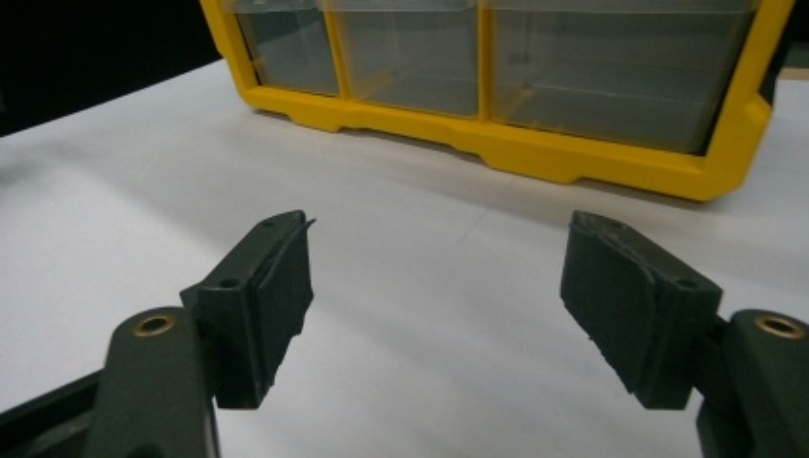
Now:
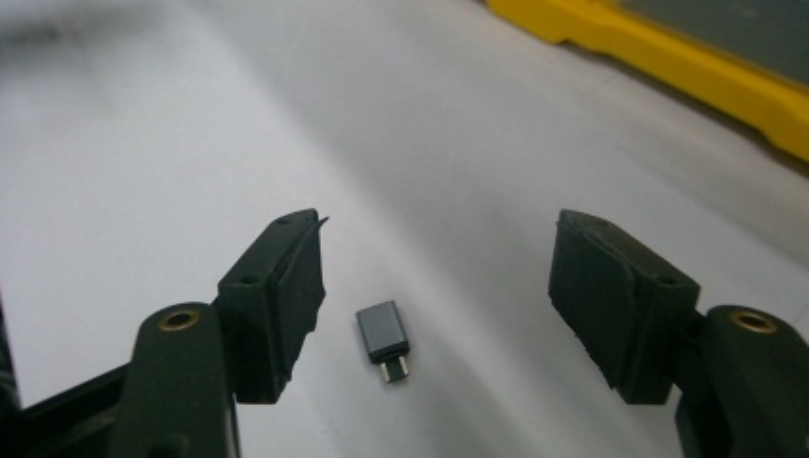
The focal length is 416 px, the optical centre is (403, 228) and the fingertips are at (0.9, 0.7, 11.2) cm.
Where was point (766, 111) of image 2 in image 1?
[445, 132]
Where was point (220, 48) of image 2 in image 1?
[86, 177]
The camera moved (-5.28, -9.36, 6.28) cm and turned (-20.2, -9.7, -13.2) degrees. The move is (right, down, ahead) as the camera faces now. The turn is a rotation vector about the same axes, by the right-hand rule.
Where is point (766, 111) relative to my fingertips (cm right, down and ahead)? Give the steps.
Same point in image 1: (445, 132)
Lens distortion: small
With the camera's turn undone = (445, 132) rotated by (20.2, 9.7, 13.2) degrees = (576, -26)
Shift in x = 576 - 766 = -190 px
Pixels from centre = 576 - 403 = 173 px
Depth = (focal length × move right - pixels from centre × move ahead) / shift = (416 × (-5.28) - 173 × 6.28) / (-190) = (-2196.48 - 1086.44) / (-190) = -3282.92 / (-190) = 17.3 cm
Right of the camera = (x - centre x) × depth / focal length = (766 - 403) × 17.3 / 416 = 15.1 cm
Down from the camera = (y - centre y) × depth / focal length = (111 - 228) × 17.3 / 416 = -4.9 cm
Offset = (right, down, depth) - fingertips = (15.1, -4.9, 17.3) - (0.9, 0.7, 11.2) = (14.2, -5.6, 6.1) cm
Is that point where the fingertips would close? no
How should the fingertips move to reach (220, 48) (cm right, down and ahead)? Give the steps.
Same point in image 1: (86, 177)
Lens distortion: small
With the camera's turn undone = (86, 177) rotated by (20.2, 9.7, 13.2) degrees = (188, -39)
Shift in y = -39 - 48 = -87 px
Pixels from centre = -39 - 228 = -267 px
Depth = (focal length × move down - pixels from centre × move ahead) / shift = (416 × (-9.36) - (-267) × 6.28) / (-87) = (-3893.76 - (-1676.76)) / (-87) = -2217 / (-87) = 25.5 cm
Right of the camera ≈ -11.3 cm
Down from the camera ≈ -11.1 cm
Offset = (right, down, depth) - fingertips = (-11.3, -11.1, 25.5) - (0.9, 0.7, 11.2) = (-12.2, -11.8, 14.3) cm
Is that point where the fingertips would close? no
